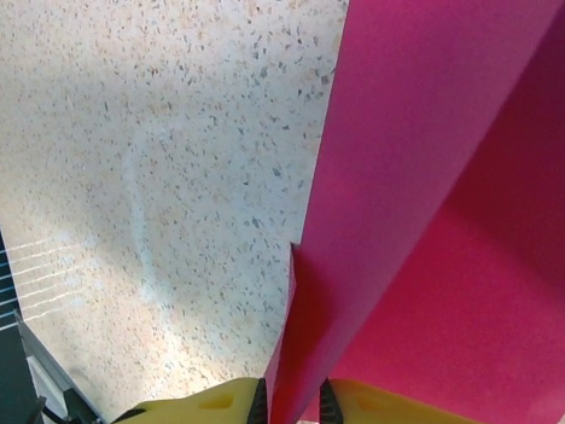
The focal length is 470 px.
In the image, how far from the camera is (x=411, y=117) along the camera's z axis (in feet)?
0.402

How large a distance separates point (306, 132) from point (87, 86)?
18.4cm

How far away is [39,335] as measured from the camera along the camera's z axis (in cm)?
59.4

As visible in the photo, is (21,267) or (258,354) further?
(21,267)

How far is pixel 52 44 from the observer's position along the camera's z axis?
310mm

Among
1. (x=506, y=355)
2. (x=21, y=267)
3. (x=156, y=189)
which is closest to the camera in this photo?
(x=506, y=355)

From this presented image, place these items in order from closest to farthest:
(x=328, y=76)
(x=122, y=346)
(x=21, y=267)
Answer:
(x=328, y=76), (x=122, y=346), (x=21, y=267)

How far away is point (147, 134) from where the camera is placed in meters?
0.242

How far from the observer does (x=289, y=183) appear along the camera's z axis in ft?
0.561

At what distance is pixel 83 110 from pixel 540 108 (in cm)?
27.2

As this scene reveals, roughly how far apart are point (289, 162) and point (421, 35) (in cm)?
6.7

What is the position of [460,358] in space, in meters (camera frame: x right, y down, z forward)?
(0.048, 0.039, 0.124)

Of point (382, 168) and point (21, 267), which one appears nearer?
point (382, 168)

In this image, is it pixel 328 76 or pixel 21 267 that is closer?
pixel 328 76

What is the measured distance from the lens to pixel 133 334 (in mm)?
330

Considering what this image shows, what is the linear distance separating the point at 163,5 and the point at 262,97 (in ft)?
0.237

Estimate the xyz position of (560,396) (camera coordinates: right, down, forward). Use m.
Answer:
(0.067, 0.045, 0.111)

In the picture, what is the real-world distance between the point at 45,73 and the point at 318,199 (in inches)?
10.51

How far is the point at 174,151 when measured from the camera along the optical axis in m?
0.227

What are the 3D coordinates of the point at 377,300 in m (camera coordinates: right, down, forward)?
(0.028, 0.026, 0.139)

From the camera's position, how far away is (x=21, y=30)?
13.86 inches

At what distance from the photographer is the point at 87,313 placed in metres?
0.402
